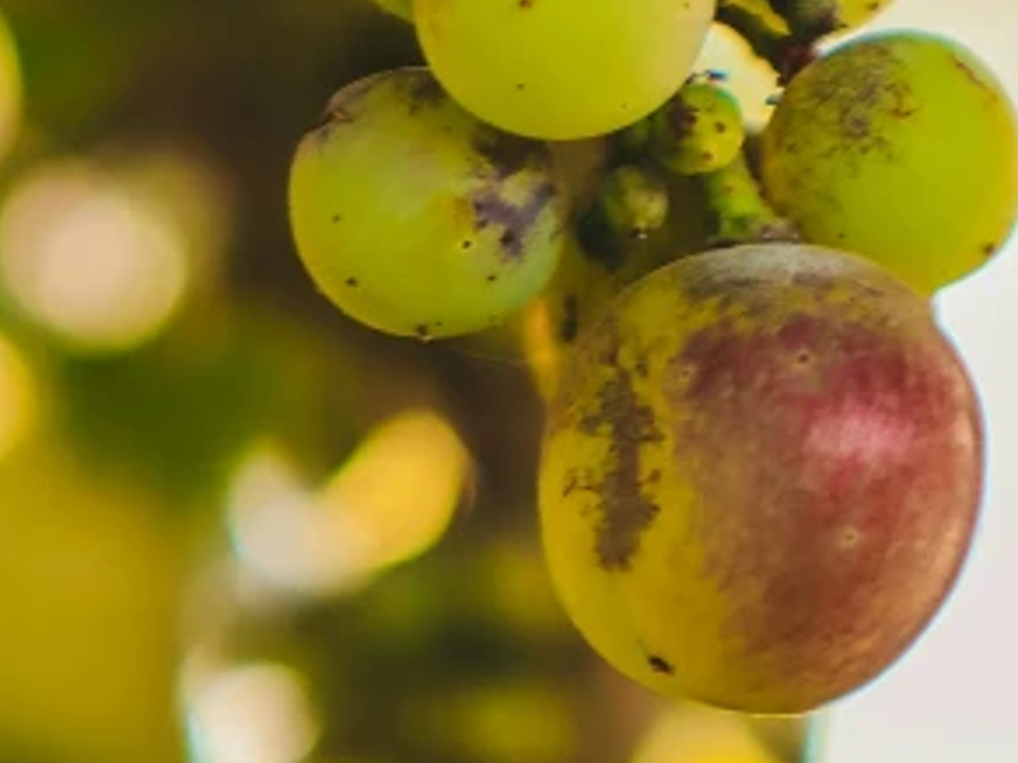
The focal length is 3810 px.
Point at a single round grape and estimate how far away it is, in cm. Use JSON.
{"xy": [760, 477], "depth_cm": 16.9}
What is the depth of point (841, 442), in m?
0.169
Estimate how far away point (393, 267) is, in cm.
17.8
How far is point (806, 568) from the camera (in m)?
0.169
